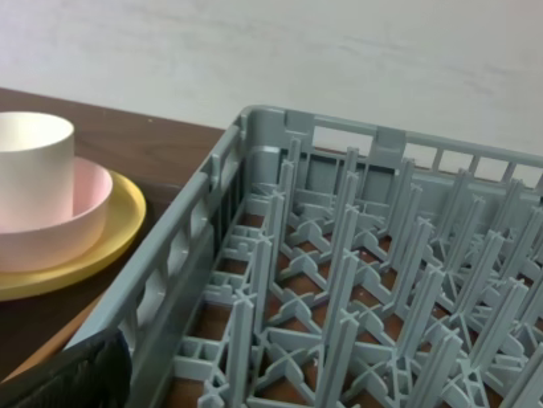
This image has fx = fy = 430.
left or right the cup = left
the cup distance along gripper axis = 8.1in
